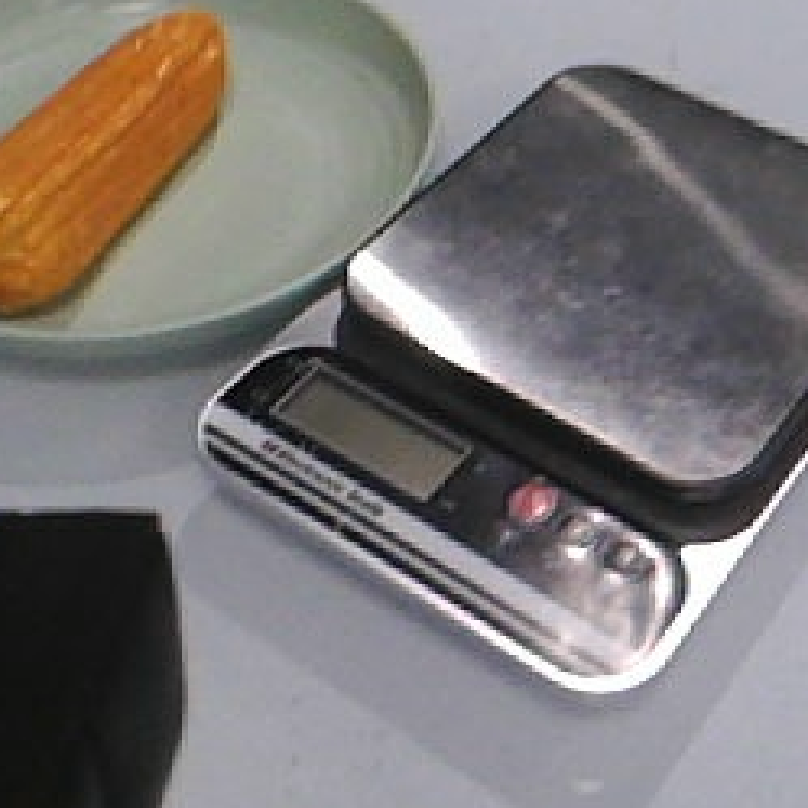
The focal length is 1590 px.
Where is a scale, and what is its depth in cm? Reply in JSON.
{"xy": [575, 374], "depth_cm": 42.9}
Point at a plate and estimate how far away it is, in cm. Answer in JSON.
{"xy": [316, 147], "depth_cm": 54.9}
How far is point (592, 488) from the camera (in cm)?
41.6
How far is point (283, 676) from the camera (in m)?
0.400
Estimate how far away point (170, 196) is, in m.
0.529
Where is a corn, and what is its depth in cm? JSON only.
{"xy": [50, 196], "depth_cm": 47.3}
